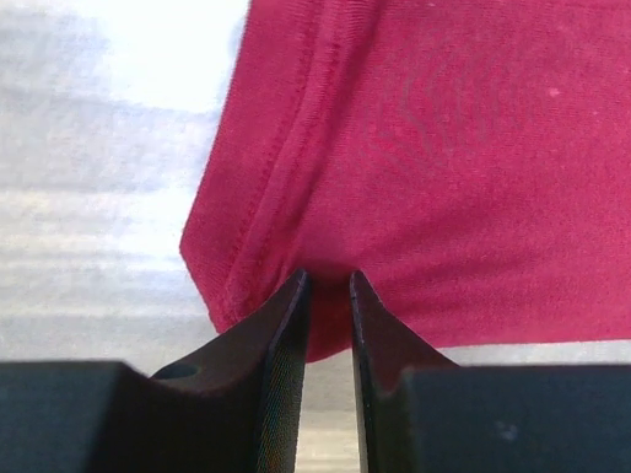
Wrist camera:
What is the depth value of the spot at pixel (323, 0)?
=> 122 millimeters
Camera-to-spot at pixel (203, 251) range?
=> 149 millimeters
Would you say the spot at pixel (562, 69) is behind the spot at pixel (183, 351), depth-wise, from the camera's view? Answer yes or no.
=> No
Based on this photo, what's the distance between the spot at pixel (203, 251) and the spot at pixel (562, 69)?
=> 118 millimeters
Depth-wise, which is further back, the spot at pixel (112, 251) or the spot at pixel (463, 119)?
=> The spot at pixel (112, 251)
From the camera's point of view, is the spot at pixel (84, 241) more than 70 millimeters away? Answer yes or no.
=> Yes
